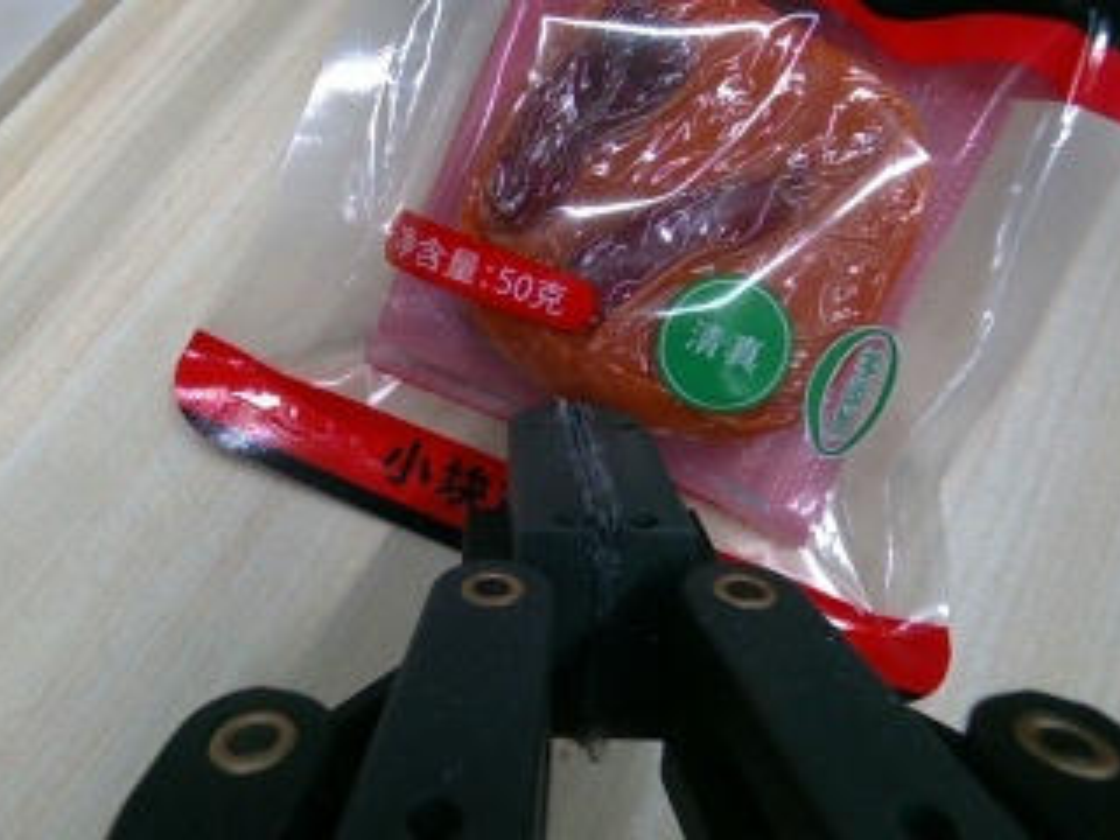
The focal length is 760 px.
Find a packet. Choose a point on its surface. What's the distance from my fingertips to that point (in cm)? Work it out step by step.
Where the fingertips would meet: pixel (569, 470), depth: about 11.4 cm
Packet: pixel (701, 215), depth: about 10.1 cm
Ahead = object depth - fingertip depth = 10.1 - 11.4 = -1.3 cm
Right of the fingertips: about 1.7 cm
Down from the fingertips: about -3.5 cm
Distance = sqrt(ahead^2 + right^2 + down^2) = sqrt((-1.3)^2 + 1.7^2 + (-3.5)^2) = 4.1 cm
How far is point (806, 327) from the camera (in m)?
0.100
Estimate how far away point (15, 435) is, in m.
0.113
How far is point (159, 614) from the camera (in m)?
0.106
